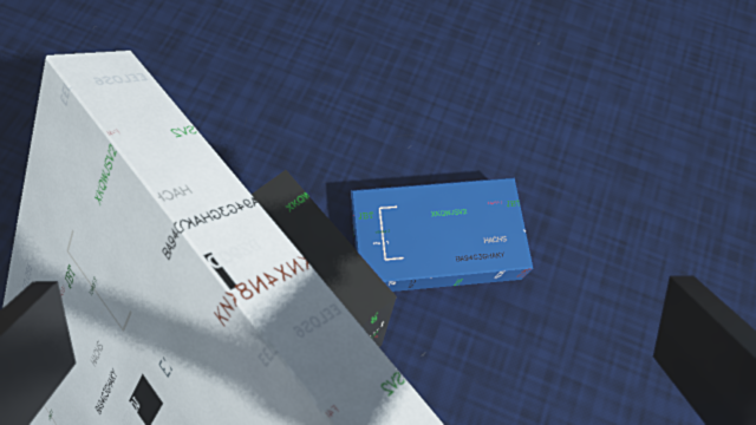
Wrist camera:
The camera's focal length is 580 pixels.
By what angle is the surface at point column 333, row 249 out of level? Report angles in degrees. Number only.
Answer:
0
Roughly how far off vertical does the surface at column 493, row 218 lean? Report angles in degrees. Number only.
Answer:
90
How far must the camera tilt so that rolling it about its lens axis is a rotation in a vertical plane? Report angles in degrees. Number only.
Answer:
69
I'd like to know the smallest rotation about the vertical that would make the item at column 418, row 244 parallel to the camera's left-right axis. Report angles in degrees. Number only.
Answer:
6
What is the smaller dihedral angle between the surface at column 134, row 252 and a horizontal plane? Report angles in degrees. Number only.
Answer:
54
